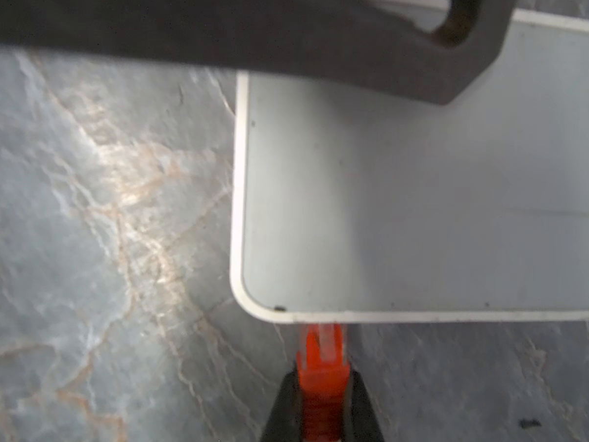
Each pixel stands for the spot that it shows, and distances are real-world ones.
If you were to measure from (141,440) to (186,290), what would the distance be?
0.142 feet

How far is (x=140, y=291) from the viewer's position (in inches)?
3.76

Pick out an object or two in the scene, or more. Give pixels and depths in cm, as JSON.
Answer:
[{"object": "white switch", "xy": [444, 205], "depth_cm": 7.6}]

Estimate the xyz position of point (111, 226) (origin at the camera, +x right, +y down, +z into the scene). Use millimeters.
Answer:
(-48, 1, 92)

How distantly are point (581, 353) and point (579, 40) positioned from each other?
0.319ft

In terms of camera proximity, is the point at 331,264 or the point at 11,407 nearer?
the point at 331,264

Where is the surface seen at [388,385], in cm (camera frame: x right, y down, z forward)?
(3.0, 4.9, 10.6)

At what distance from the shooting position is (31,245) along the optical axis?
0.301 ft

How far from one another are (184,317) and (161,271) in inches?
0.54

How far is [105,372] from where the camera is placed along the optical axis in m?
0.098

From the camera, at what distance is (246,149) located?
70 millimetres

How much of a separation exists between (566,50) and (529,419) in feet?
0.366

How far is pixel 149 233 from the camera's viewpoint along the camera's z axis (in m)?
0.093

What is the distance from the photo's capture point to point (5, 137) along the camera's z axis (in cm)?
8.7

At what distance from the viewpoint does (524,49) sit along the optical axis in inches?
2.90

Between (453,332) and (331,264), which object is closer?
(331,264)

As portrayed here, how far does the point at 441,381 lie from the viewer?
0.107 m
